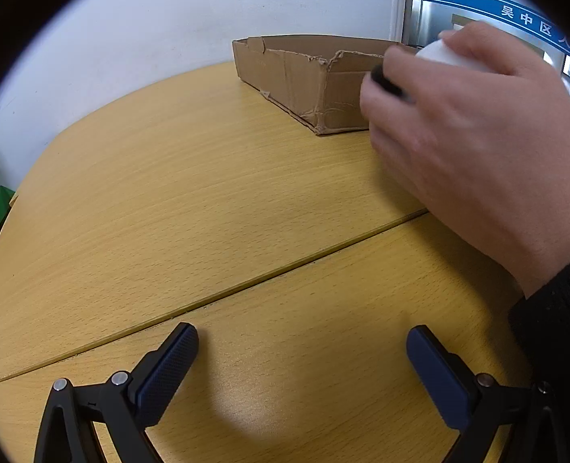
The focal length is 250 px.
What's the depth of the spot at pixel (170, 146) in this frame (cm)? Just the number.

25.9

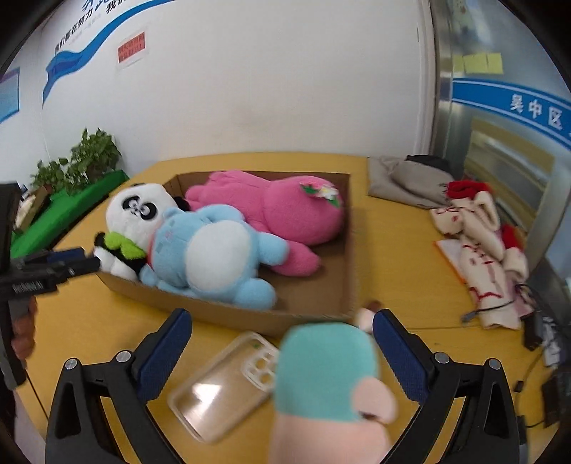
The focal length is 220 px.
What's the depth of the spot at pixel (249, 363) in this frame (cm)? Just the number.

22.6

